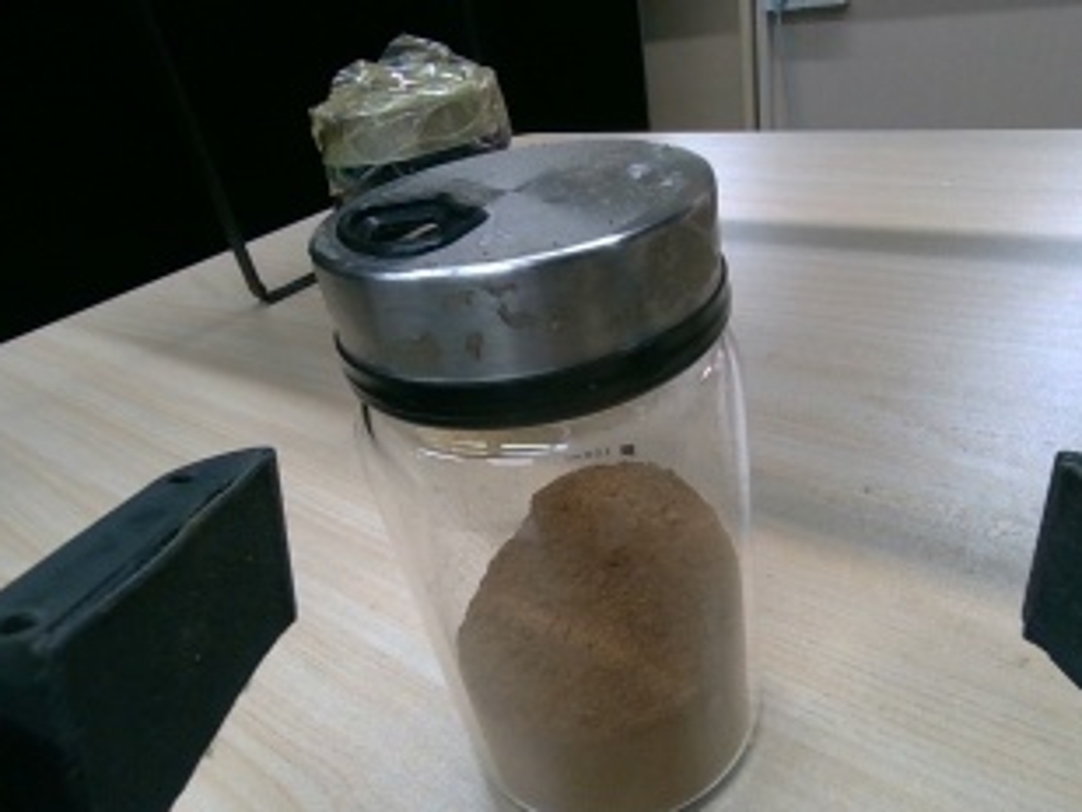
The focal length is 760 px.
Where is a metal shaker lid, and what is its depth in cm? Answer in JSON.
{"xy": [519, 271], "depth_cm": 8.1}
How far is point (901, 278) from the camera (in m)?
0.32
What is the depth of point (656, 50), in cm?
179.8
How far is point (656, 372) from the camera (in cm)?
9.2
